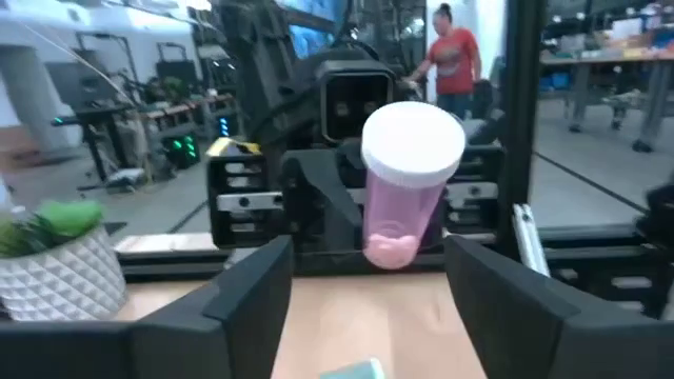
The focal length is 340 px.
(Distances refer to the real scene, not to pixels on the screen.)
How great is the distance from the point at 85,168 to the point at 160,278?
5435 millimetres

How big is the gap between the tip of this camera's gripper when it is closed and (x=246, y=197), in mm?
114

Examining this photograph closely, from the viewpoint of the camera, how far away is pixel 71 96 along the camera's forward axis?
3.60 meters

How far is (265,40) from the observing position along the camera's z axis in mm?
359

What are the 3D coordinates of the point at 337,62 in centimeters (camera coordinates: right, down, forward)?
(-0.2, -9.2, 24.2)

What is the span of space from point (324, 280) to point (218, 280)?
1.554ft

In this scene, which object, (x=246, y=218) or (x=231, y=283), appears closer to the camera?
(x=231, y=283)

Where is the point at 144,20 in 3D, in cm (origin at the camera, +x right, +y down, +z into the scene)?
(-278.1, -245.5, 481.3)

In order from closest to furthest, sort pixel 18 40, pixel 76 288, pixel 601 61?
1. pixel 76 288
2. pixel 601 61
3. pixel 18 40

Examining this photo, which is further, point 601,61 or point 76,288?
point 601,61

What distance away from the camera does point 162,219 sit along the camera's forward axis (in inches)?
120.57

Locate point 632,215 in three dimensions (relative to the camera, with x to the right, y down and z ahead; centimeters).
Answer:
(205.2, 16.0, 236.3)

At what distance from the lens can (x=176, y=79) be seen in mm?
5152

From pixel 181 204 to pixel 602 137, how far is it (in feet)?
16.58

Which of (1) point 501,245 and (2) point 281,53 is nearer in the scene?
(2) point 281,53

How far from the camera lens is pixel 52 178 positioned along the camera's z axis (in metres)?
4.58

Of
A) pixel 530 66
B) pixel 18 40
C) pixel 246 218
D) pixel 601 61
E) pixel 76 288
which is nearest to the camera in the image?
pixel 246 218

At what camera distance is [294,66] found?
10.93 inches

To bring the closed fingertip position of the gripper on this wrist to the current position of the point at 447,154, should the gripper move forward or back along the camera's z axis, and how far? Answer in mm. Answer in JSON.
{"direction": "back", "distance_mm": 23}

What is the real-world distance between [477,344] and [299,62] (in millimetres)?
245

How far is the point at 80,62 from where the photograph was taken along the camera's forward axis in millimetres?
3648

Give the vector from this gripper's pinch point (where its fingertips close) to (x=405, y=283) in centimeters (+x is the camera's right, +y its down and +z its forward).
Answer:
(8.8, 11.6, 39.5)

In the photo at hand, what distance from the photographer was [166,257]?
23.74 inches

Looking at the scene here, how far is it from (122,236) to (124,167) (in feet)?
5.46

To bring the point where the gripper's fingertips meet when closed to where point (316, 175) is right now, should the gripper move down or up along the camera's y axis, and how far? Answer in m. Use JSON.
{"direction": "up", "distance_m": 0.028}

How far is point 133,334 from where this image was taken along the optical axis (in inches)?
1.46

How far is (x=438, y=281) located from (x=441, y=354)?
138mm
